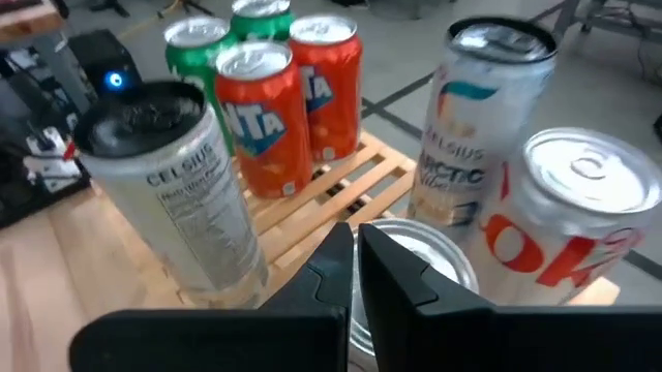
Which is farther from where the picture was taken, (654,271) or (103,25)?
(103,25)

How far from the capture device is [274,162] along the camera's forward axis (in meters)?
0.266

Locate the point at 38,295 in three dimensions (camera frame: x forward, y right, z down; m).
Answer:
(0.437, -0.380, 0.147)

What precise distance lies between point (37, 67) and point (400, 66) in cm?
258.7

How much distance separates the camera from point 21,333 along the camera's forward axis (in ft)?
1.326

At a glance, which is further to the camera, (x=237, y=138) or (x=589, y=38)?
(x=589, y=38)

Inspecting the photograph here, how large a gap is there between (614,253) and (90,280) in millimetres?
547

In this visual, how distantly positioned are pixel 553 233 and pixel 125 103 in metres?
0.196

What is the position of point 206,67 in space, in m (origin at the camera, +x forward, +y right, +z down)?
(0.268, -0.097, -0.092)

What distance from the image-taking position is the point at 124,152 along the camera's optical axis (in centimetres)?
12.4

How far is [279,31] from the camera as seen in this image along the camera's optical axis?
30.4 cm

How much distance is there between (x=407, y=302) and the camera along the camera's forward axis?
0.199 ft

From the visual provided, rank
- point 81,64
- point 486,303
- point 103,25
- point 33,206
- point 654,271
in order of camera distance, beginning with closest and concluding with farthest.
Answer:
point 486,303
point 33,206
point 654,271
point 81,64
point 103,25

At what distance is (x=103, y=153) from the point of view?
0.125 m

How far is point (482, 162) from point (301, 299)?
16.6cm

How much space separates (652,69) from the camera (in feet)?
6.928

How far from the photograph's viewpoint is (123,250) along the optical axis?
18.87 inches
